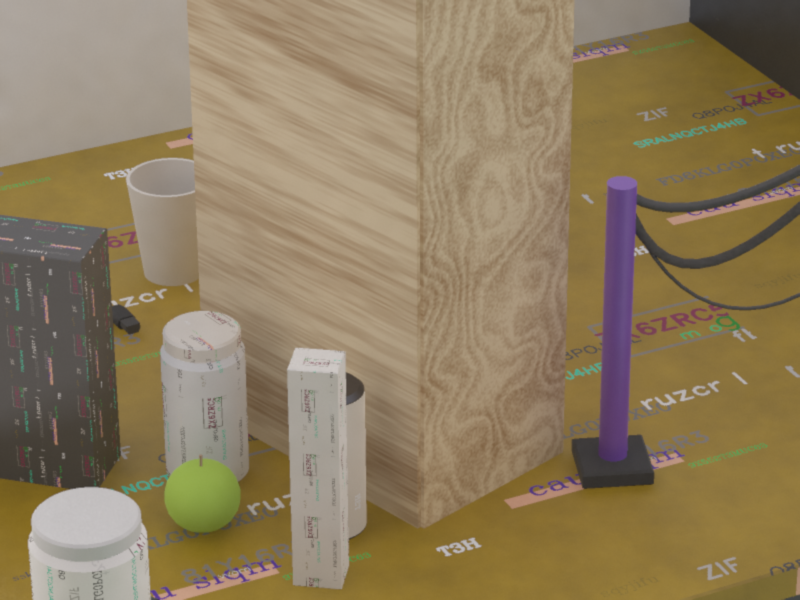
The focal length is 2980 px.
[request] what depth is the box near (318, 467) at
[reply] 2.3 m
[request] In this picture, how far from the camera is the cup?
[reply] 2.7 m
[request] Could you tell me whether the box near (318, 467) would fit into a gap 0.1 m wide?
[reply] yep
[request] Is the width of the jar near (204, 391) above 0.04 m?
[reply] yep
